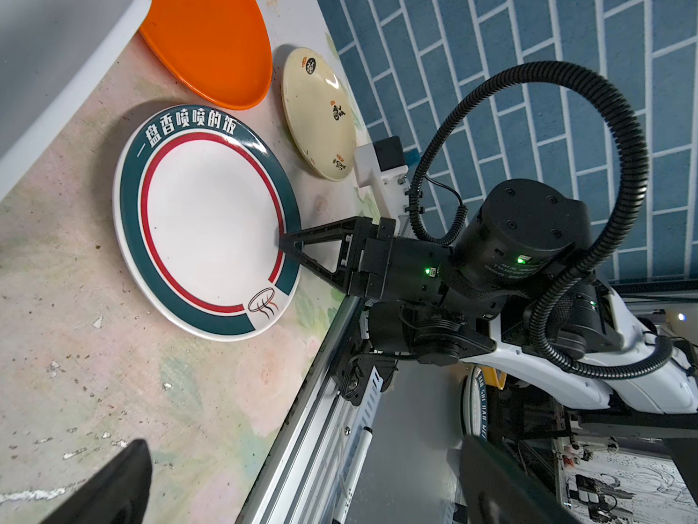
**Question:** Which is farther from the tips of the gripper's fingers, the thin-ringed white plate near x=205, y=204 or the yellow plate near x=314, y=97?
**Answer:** the yellow plate

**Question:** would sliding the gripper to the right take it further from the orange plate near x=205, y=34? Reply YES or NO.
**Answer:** YES

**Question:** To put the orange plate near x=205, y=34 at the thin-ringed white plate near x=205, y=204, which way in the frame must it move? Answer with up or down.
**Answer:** down

